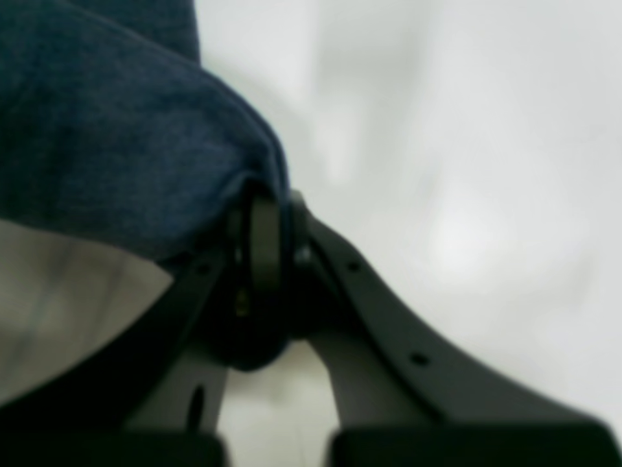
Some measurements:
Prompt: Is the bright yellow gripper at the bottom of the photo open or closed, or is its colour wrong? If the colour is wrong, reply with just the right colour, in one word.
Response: Black

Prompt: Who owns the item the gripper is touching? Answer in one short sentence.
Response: I can't tell from the photo who owns it.

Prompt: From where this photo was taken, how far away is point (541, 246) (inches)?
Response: Approximately 6.3 inches

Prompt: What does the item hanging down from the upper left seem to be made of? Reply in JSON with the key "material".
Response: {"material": "fabric"}

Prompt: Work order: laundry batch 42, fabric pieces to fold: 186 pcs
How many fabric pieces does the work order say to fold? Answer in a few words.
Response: 186 pcs

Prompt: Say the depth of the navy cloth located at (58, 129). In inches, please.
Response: Approximately 4.3 inches

